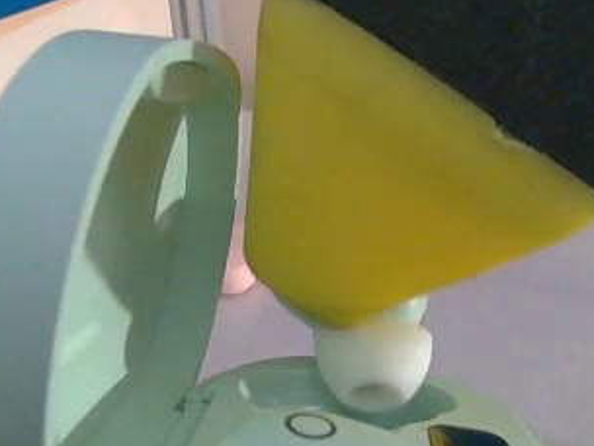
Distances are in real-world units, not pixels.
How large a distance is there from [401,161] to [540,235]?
1.4cm

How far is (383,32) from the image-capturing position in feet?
0.206

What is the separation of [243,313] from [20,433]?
467 mm

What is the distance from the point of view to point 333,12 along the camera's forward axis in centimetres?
6.3

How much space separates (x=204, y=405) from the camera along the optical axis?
0.263 feet

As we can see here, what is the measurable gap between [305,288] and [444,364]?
1.297ft

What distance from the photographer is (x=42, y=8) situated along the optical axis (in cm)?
69.4

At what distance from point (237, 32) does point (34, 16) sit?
9.03 inches

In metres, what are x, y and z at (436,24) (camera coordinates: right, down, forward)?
(0.011, -0.016, 0.062)

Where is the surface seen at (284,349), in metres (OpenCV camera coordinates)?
(-0.007, 0.078, 0.482)

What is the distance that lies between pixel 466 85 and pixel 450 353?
0.424 meters

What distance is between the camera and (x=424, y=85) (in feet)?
0.208

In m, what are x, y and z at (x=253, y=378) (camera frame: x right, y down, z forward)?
(-0.005, 0.018, 0.089)

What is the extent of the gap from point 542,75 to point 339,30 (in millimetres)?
17

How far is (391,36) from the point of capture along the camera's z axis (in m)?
0.063

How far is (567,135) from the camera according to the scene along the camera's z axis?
6.2 centimetres

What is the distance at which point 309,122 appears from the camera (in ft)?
0.226

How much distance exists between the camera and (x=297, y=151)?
0.236ft
